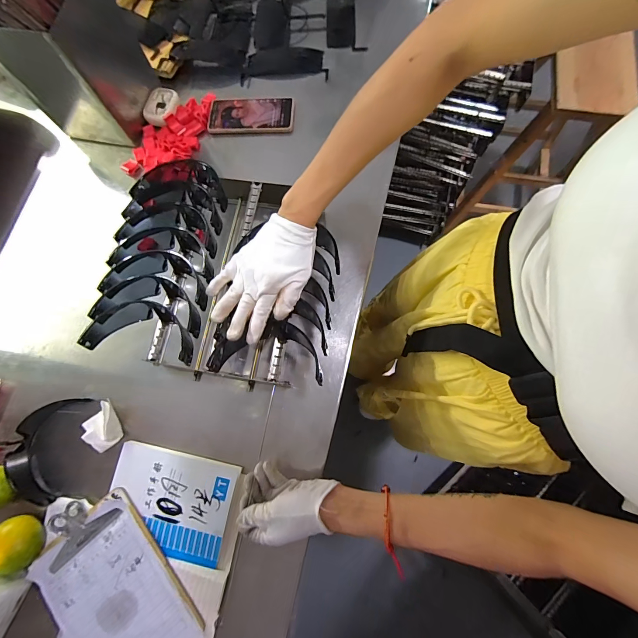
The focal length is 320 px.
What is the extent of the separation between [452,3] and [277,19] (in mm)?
611

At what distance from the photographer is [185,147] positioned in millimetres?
598

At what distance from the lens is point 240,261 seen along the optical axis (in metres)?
0.414

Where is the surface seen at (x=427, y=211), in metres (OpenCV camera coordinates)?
(0.408, -0.404, 1.208)

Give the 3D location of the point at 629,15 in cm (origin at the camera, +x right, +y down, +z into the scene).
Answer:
(17.9, -17.5, 18.5)

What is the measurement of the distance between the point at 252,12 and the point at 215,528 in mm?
960

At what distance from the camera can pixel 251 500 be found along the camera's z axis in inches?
15.52

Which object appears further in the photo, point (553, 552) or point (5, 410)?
point (5, 410)

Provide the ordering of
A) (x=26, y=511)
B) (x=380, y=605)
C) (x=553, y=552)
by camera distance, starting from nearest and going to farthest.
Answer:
(x=553, y=552)
(x=26, y=511)
(x=380, y=605)

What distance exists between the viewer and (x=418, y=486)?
1051mm

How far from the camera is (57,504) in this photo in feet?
1.488

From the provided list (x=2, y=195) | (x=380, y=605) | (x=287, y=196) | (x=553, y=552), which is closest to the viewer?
(x=553, y=552)

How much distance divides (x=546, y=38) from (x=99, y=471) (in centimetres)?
68.0

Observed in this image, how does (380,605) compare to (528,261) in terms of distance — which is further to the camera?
(380,605)

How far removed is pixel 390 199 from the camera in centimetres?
119.1

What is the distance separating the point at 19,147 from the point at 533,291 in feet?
3.731

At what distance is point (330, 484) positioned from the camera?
1.226 feet

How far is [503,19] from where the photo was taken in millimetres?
232

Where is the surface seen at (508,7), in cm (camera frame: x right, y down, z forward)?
(13.4, -22.0, 22.7)

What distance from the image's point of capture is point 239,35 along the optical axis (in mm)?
697

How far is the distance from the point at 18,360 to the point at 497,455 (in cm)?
71.5

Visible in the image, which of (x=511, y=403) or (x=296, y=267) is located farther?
(x=296, y=267)

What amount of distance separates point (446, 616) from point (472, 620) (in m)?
0.137
